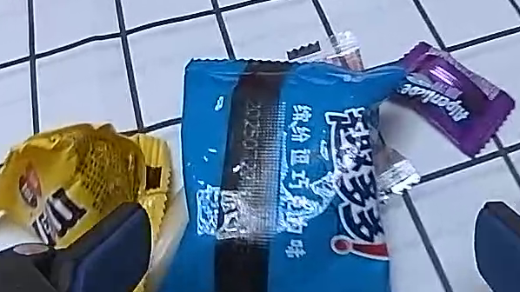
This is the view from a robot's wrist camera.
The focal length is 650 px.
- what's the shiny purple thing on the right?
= It's a wrapped candy with Alpenliebe-style lettering.
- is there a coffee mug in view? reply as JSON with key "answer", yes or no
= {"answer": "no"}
- Longest visible extent of the purple candy seen at [456, 96]? Report lengths in inches. Just the number.
= 1.6
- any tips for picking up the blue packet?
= Pinch it gently by a sealed edge so the contents don't get crushed.
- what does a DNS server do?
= It translates domain names into IP addresses.
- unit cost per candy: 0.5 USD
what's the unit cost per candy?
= The unit cost is 0.5 USD per candy.
